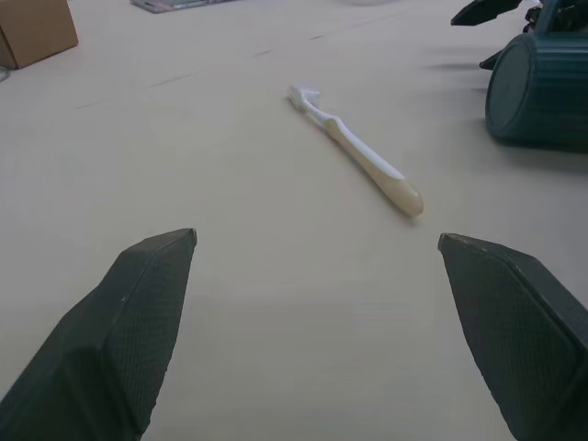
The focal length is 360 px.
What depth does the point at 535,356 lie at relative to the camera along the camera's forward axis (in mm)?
63

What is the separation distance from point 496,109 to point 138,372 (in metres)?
0.289

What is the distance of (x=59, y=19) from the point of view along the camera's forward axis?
14.39 inches

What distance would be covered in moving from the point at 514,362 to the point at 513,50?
0.867ft

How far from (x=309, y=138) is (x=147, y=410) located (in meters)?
0.218

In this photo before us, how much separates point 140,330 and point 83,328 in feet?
0.034

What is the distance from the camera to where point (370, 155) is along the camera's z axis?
0.741 feet

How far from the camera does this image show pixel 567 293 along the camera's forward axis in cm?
6.4

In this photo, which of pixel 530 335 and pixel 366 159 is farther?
pixel 366 159

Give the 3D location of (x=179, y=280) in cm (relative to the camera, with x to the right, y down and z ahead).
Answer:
(-2.8, 1.4, 8.9)

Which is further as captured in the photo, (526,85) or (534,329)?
(526,85)

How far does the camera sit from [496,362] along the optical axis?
0.237 ft

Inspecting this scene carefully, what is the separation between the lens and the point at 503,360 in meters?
0.070

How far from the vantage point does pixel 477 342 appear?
0.080 metres

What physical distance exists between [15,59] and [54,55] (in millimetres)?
64

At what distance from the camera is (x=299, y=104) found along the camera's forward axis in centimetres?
29.3

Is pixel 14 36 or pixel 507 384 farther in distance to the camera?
pixel 14 36

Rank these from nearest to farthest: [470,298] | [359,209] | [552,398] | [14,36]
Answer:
[552,398]
[470,298]
[359,209]
[14,36]

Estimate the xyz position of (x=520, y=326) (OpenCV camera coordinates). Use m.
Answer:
(0.042, 0.019, 0.066)

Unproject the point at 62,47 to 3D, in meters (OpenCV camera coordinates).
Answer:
(-0.248, -0.188, 0.385)

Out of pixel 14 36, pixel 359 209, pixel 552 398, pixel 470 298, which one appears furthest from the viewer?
pixel 14 36

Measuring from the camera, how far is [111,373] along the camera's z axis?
58 millimetres
